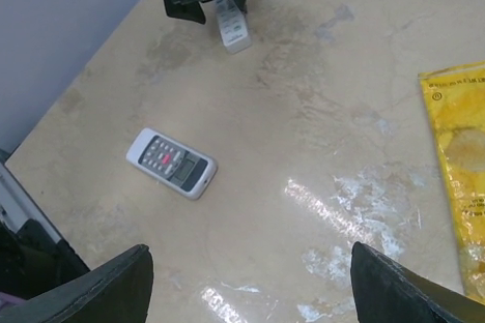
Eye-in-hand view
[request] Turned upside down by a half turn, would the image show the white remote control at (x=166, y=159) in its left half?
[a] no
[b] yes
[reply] a
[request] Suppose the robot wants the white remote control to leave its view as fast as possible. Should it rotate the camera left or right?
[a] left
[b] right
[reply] b
